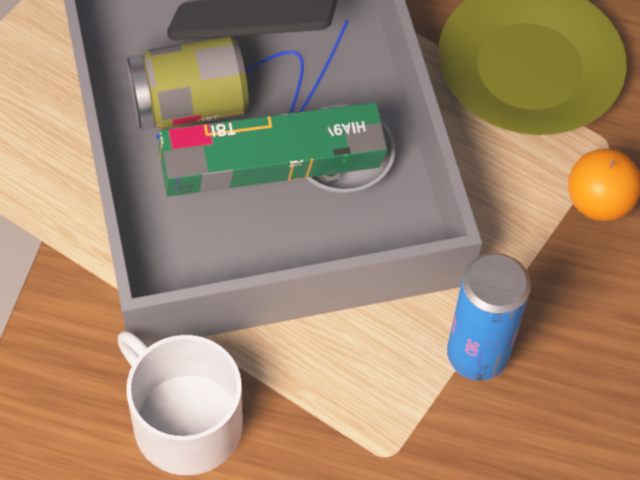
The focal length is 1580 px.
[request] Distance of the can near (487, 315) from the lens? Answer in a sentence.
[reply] The can near (487, 315) sits 1.22 m from the camera.
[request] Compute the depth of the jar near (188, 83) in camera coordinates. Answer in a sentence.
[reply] The z-distance from the camera to the jar near (188, 83) is 1.38 m.
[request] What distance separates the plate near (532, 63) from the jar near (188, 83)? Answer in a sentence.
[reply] The 3D distance between the plate near (532, 63) and the jar near (188, 83) comes to 0.33 m.
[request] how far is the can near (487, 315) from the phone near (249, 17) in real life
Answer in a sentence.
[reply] The Euclidean distance from the phone near (249, 17) to the can near (487, 315) measures 0.38 m.
